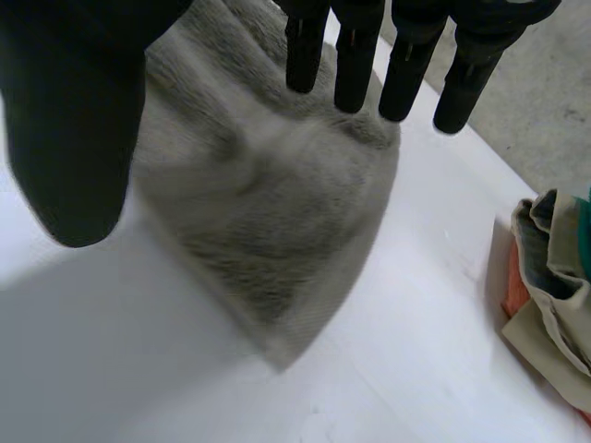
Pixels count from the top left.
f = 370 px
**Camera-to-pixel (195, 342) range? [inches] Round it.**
about 6 inches

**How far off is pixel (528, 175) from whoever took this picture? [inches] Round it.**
about 23 inches

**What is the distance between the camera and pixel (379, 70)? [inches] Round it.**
about 19 inches

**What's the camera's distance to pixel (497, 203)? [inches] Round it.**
about 17 inches

